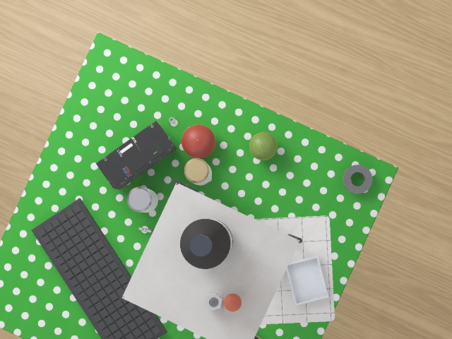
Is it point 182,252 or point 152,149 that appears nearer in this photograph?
point 182,252

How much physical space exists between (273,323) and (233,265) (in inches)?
21.55

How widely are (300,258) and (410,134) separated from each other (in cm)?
89.5

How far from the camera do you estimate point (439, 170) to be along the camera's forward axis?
9.524ft

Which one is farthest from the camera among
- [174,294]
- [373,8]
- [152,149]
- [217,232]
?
[373,8]

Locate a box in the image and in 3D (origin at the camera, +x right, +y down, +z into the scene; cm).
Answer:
(136, 156), at (-19.2, -2.8, 208.8)

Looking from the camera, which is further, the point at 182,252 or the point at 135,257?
the point at 135,257

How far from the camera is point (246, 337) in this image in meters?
1.64

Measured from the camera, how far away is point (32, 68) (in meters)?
2.96

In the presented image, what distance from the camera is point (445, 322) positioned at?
9.444 feet

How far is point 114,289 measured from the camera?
2.16 m

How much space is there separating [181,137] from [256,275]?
0.61m

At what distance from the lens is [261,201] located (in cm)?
217.4

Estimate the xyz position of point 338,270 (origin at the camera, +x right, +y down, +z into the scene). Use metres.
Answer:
(0.251, 0.224, 2.161)

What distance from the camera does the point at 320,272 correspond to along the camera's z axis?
7.055ft

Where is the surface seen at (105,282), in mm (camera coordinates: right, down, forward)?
(-268, 252, 2158)

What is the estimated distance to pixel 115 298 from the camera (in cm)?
215.5

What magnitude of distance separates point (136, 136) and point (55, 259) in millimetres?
338
